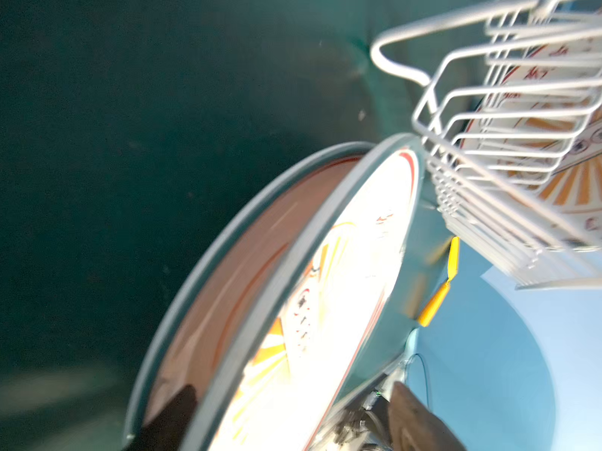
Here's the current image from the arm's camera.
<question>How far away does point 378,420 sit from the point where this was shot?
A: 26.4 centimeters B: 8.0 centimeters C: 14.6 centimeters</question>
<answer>B: 8.0 centimeters</answer>
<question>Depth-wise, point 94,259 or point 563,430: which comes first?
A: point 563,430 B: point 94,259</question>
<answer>B: point 94,259</answer>
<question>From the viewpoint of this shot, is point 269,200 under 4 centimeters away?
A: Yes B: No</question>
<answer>B: No</answer>
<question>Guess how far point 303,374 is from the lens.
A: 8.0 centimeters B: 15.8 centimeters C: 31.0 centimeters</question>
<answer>B: 15.8 centimeters</answer>
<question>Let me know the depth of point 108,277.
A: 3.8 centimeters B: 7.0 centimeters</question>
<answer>B: 7.0 centimeters</answer>
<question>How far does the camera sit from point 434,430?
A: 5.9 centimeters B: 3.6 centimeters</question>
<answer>A: 5.9 centimeters</answer>
